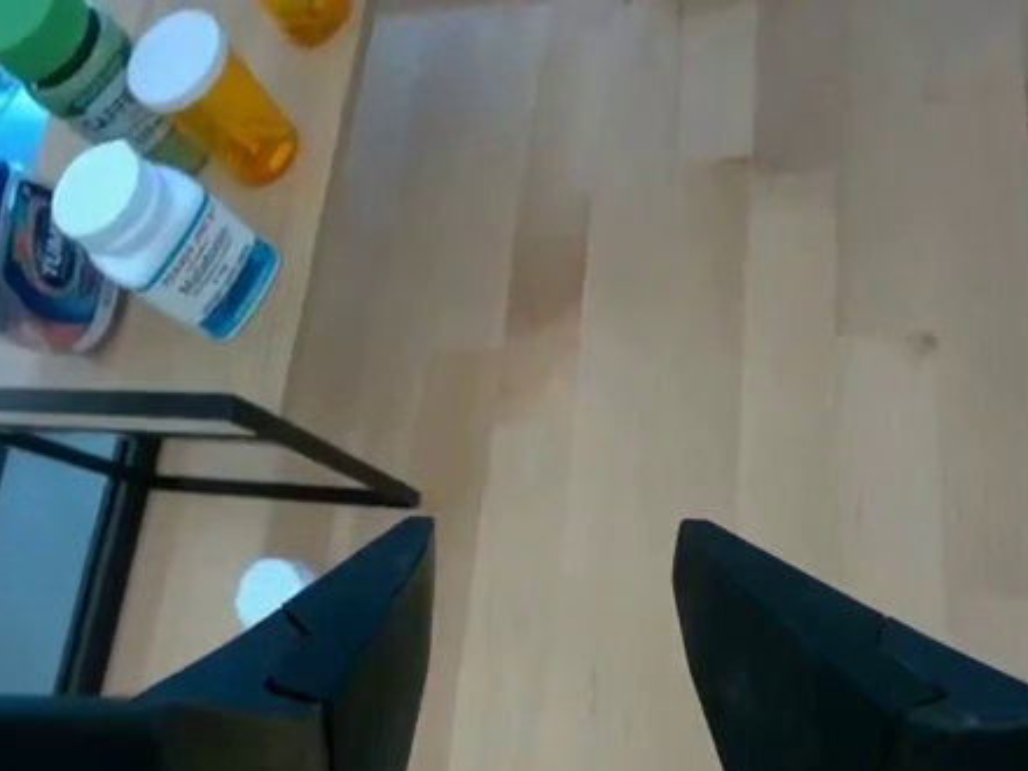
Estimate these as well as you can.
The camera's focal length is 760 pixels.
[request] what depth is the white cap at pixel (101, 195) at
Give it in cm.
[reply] 27 centimeters
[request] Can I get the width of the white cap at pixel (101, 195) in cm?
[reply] 4 centimeters
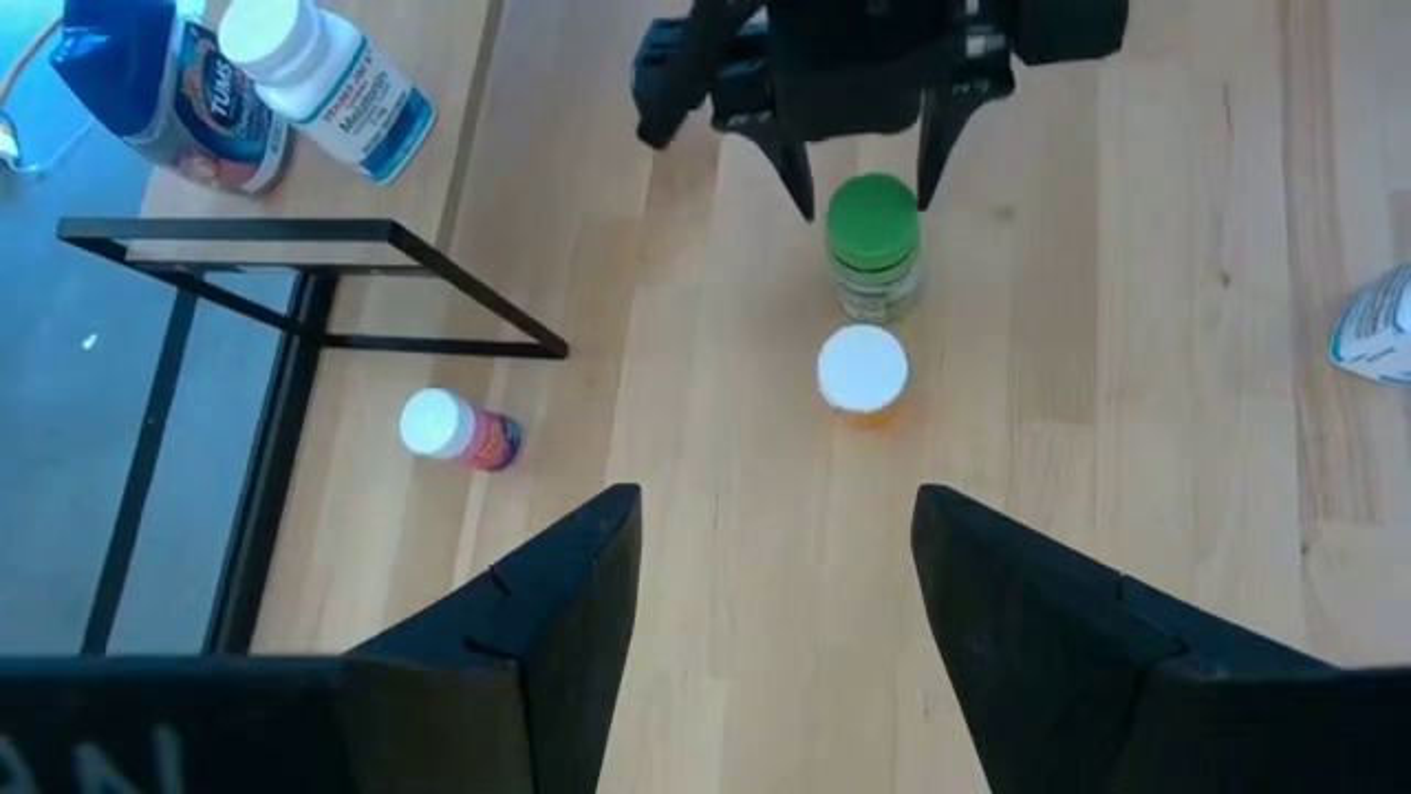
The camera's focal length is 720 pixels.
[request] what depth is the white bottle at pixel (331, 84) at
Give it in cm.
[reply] 30 centimeters
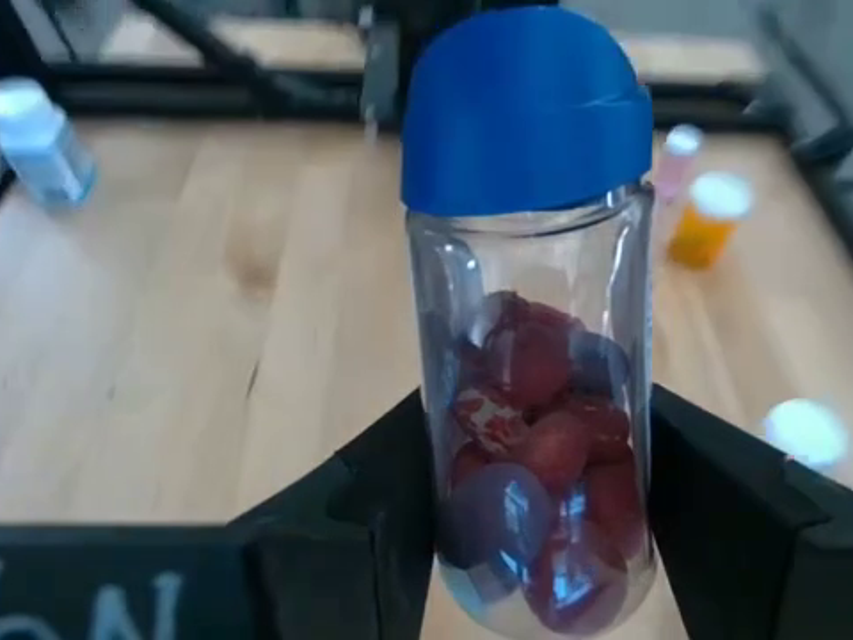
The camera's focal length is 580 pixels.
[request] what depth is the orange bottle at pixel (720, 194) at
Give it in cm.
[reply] 43 centimeters
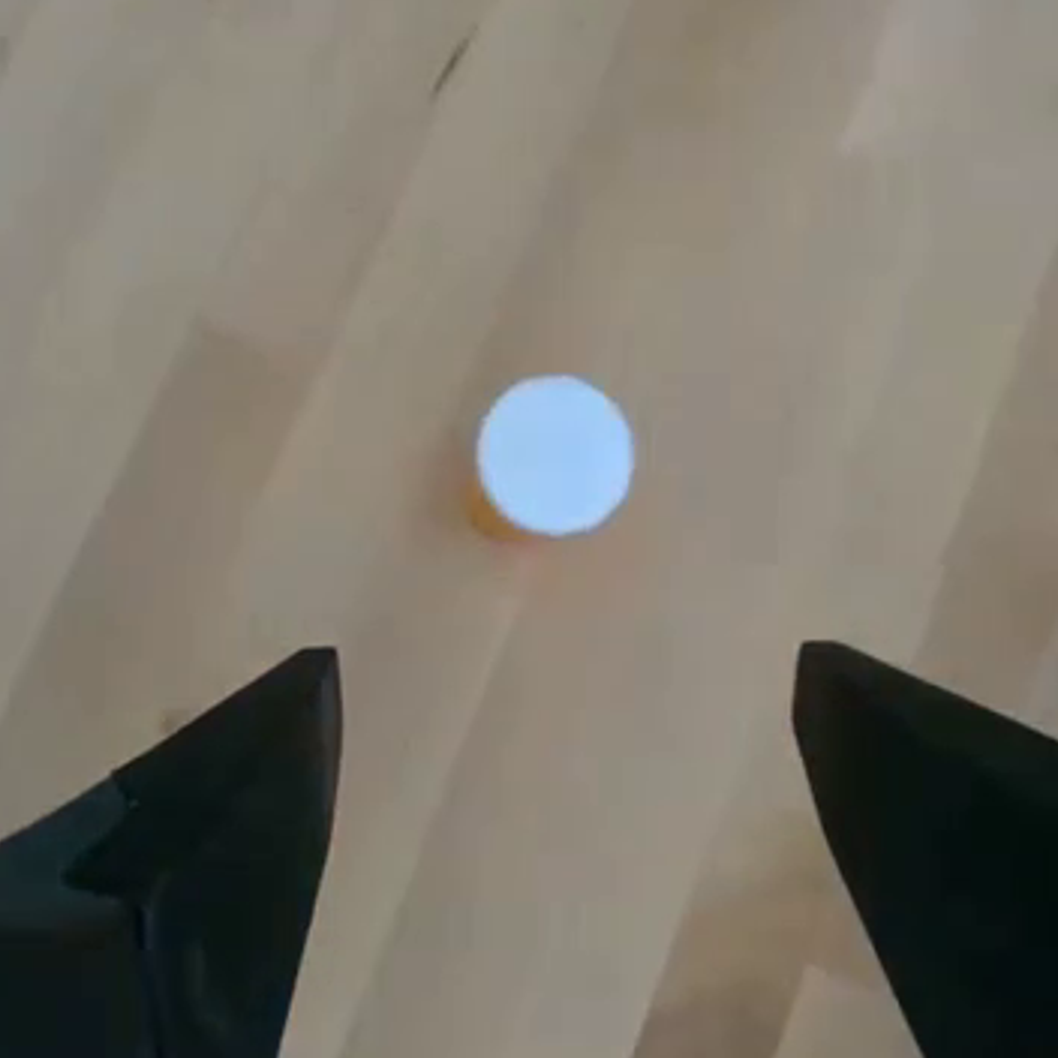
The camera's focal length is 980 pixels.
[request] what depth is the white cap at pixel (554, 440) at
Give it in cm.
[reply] 27 centimeters
